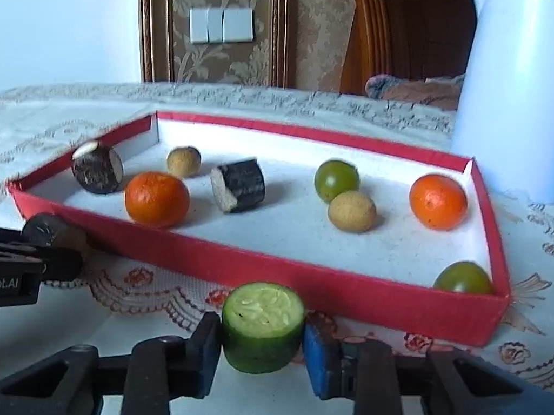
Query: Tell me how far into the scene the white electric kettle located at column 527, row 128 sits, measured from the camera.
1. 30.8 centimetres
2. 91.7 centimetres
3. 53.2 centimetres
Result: 1
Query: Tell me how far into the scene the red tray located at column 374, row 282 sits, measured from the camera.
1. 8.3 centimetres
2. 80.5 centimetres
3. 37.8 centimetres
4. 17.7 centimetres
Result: 4
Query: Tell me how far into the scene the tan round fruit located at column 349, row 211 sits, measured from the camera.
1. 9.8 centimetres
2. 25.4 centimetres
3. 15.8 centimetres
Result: 2
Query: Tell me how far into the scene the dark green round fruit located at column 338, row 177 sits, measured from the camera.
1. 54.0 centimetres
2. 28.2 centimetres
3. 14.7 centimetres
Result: 2
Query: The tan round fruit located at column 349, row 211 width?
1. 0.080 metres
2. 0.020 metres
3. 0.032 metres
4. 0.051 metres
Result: 3
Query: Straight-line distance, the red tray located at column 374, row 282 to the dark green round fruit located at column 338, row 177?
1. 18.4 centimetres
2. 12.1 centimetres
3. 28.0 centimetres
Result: 2
